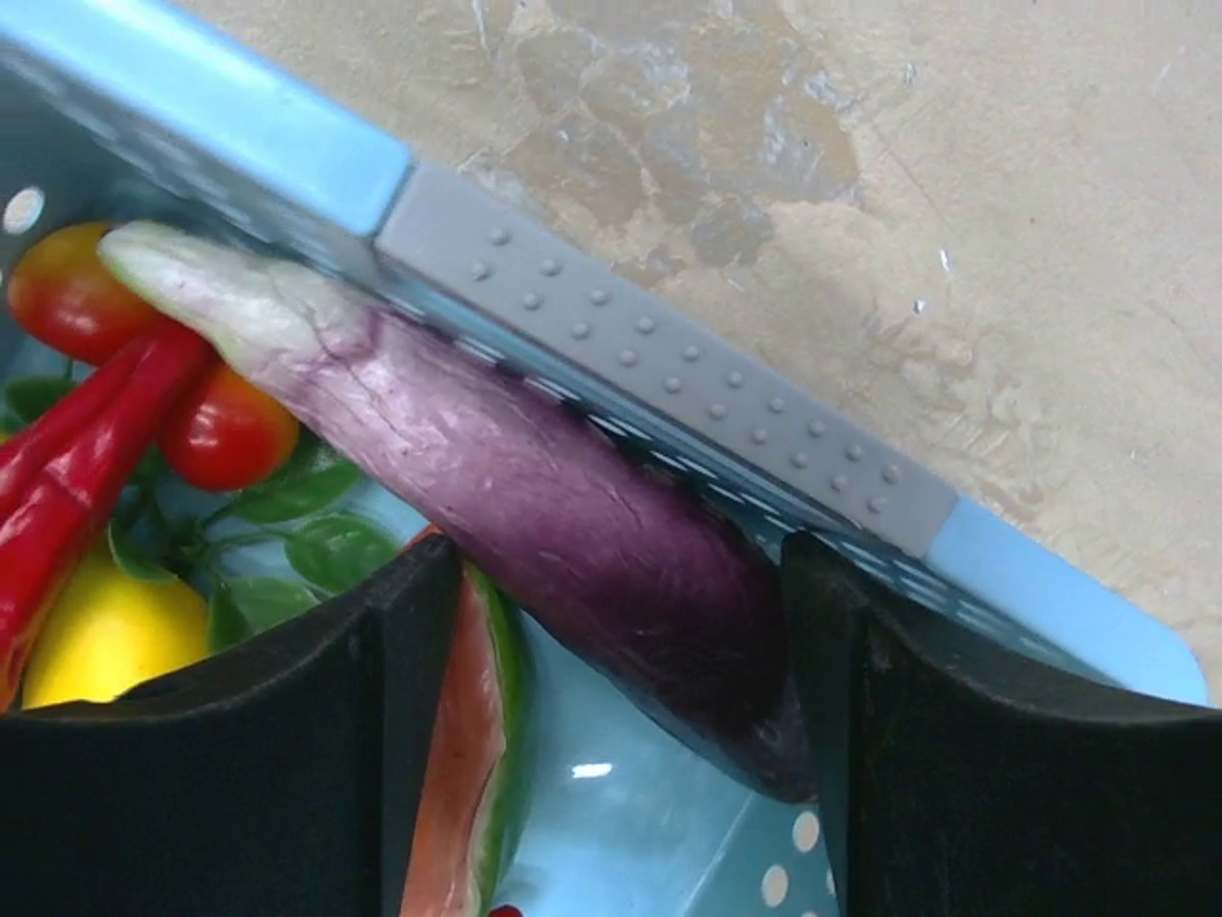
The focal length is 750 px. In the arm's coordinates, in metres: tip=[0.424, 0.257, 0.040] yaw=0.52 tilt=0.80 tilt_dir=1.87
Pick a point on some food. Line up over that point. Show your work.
Food: pixel (652, 587)
Going straight down, the gripper lands at: (617, 548)
Error right in the picture ≈ 0.001 m
Error up in the picture ≈ -0.003 m
Picture right, in the arm's axes = (cos(yaw), sin(yaw)) = (cos(0.52), sin(0.52)) = (0.868, 0.497)
Picture up, in the arm's axes = (-sin(yaw), cos(yaw)) = (-0.497, 0.868)
Move = error right × picture right + error up × picture up = 0.001 × (0.868, 0.497) + (-0.003) × (-0.497, 0.868) = (0.002, -0.002) m
New position = tip + move = (0.424, 0.257) + (0.002, -0.002) = (0.426, 0.255) m
Length of the move = √(0.002² + (-0.002)²) = 0.003 m
Lined up to begin with (within 0.02 m)? 0.003 < 0.02, so yes
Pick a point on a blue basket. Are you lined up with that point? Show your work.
Blue basket: pixel (138, 113)
Going straight down, the gripper lands at: (617, 548)
Error right in the picture ≈ -0.066 m
Error up in the picture ≈ 0.063 m
Picture right, in the arm's axes = (cos(yaw), sin(yaw)) = (cos(0.52), sin(0.52)) = (0.868, 0.497)
Picture up, in the arm's axes = (-sin(yaw), cos(yaw)) = (-0.497, 0.868)
Move = error right × picture right + error up × picture up = -0.066 × (0.868, 0.497) + 0.063 × (-0.497, 0.868) = (-0.089, 0.022) m
New position = tip + move = (0.424, 0.257) + (-0.089, 0.022) = (0.335, 0.279) m
Length of the move = √((-0.089)² + 0.022²) = 0.092 m
Lined up (within 0.02 m)? 0.092 ≥ 0.02, so no
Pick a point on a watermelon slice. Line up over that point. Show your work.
Watermelon slice: pixel (478, 774)
Going straight down, the gripper lands at: (617, 548)
Error right in the picture ≈ -0.029 m
Error up in the picture ≈ -0.037 m
Picture right, in the arm's axes = (cos(yaw), sin(yaw)) = (cos(0.52), sin(0.52)) = (0.868, 0.497)
Picture up, in the arm's axes = (-sin(yaw), cos(yaw)) = (-0.497, 0.868)
Move = error right × picture right + error up × picture up = -0.029 × (0.868, 0.497) + (-0.037) × (-0.497, 0.868) = (-0.007, -0.047) m
New position = tip + move = (0.424, 0.257) + (-0.007, -0.047) = (0.417, 0.210) m
Length of the move = √((-0.007)² + (-0.047)²) = 0.048 m
Lined up to begin with (within 0.02 m)? 0.048 ≥ 0.02, so no
